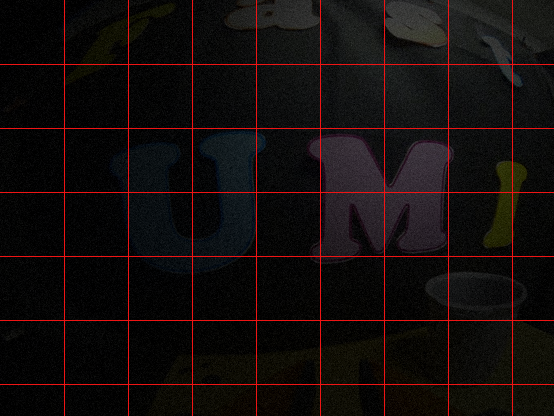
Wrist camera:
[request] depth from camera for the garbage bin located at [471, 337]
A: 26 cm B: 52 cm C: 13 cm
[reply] A
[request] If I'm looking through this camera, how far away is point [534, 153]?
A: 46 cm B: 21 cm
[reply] A
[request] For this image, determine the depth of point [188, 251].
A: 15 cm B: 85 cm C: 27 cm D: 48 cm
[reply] D
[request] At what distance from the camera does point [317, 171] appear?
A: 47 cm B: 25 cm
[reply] A
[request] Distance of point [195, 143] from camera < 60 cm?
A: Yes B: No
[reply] A
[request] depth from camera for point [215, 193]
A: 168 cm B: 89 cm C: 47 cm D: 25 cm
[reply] C
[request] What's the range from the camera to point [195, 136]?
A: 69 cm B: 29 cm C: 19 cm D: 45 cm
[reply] D
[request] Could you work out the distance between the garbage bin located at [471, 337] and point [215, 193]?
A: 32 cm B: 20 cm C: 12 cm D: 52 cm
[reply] D
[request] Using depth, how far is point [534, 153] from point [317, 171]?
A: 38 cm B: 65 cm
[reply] B
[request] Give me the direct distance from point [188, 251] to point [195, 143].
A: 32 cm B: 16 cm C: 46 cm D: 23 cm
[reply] D
